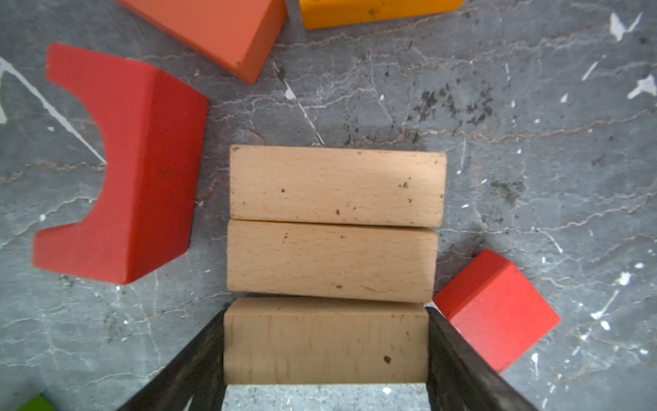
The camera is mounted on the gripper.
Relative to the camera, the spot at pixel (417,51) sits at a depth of 8.9 cm.
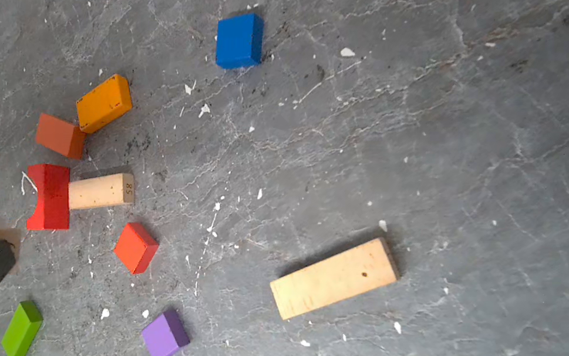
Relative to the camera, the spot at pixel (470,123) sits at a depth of 24.2 cm.
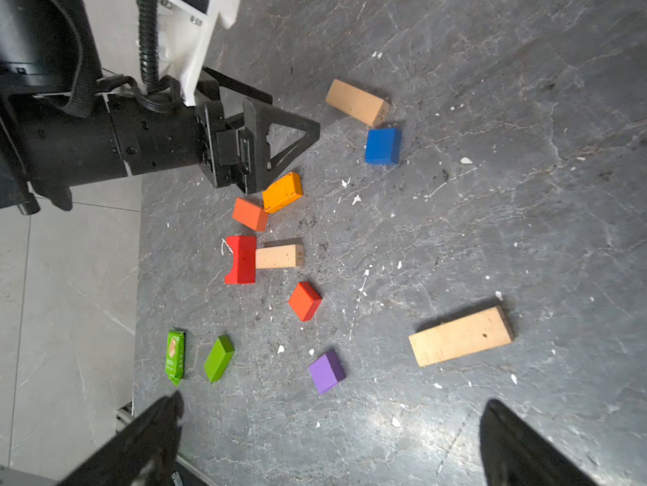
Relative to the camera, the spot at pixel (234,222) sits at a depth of 46.7 cm.
